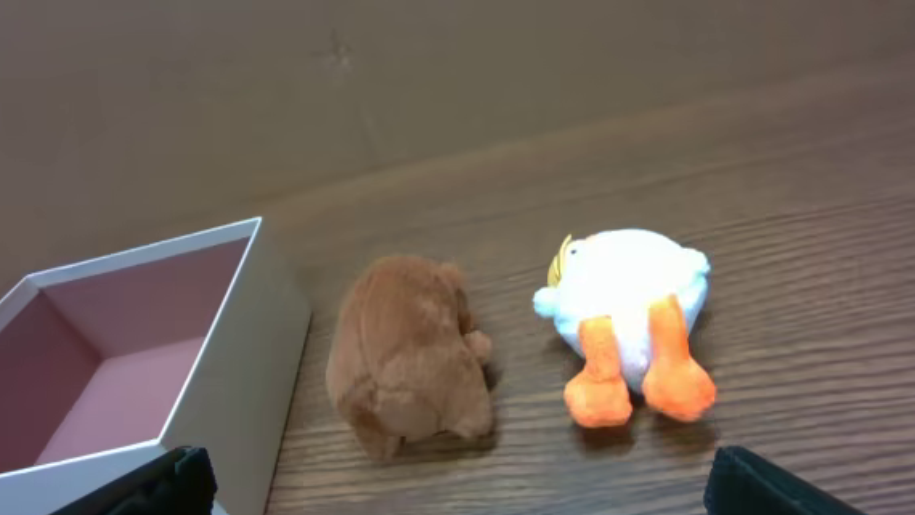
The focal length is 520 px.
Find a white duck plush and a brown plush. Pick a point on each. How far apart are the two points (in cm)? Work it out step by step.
White duck plush: at (623, 296), depth ~ 26.1 cm
Brown plush: at (410, 355), depth ~ 25.7 cm
Gap in the image plane ~ 11.1 cm
Depth gap = 26.1 - 25.7 = 0.4 cm
Distance = sqrt(gap in the image plane**2 + depth gap**2) = sqrt(11.1**2 + 0.4**2) = 11.1 cm
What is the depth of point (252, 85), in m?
0.562
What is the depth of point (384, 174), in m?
0.606
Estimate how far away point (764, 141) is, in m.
0.463
